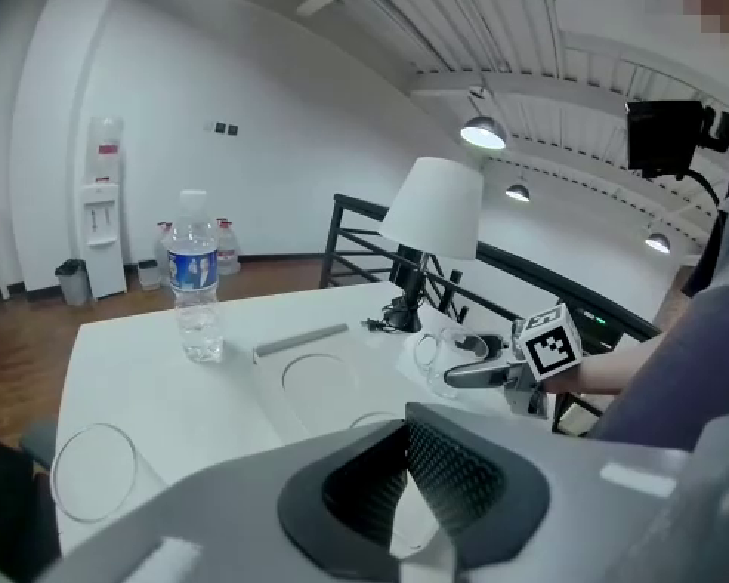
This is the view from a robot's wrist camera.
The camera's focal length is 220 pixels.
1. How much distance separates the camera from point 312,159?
I'd estimate 2.222 meters.
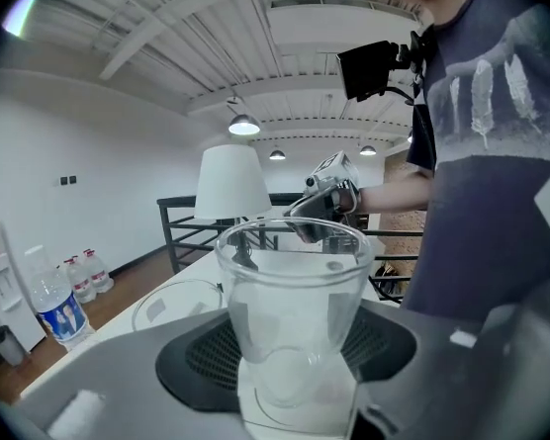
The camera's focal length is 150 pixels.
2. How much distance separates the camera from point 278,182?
I'd estimate 4.798 meters.
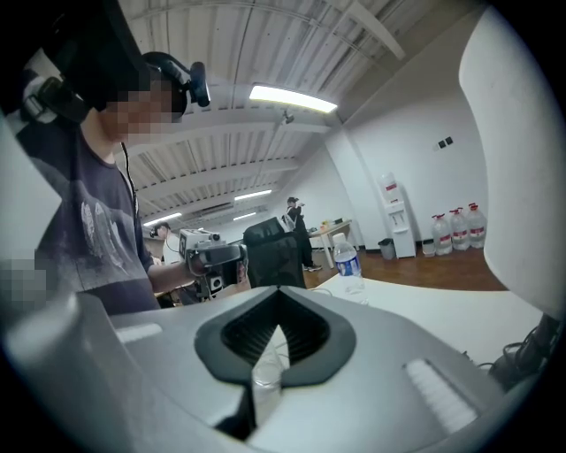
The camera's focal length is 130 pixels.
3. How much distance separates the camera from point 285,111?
I'd estimate 1.539 meters.
